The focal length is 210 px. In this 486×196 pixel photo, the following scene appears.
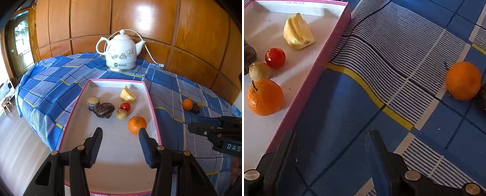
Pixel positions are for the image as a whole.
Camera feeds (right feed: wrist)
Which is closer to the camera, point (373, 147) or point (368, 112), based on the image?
point (373, 147)

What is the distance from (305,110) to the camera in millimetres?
210

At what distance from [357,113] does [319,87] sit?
52 millimetres

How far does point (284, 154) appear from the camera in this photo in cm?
8.8

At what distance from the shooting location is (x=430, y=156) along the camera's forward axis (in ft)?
0.632

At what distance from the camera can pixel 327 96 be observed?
210mm

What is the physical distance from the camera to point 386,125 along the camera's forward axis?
0.209 m

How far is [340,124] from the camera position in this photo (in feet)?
0.635

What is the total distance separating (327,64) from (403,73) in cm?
9.0

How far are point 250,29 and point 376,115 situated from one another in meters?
0.253

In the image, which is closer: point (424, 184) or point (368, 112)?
point (424, 184)

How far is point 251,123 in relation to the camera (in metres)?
0.208

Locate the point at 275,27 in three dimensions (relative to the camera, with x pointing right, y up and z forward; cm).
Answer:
(-13.7, 11.0, 29.0)

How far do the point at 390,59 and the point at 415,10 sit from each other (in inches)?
4.24

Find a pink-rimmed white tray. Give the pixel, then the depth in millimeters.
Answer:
[316,60], 210 millimeters

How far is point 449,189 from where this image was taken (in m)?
0.077

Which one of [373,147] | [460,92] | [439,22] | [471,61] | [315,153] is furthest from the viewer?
[439,22]

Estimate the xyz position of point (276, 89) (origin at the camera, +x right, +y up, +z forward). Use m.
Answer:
(-0.089, 0.008, 0.198)

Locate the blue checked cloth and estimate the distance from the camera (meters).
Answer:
[421,33], 0.271 meters
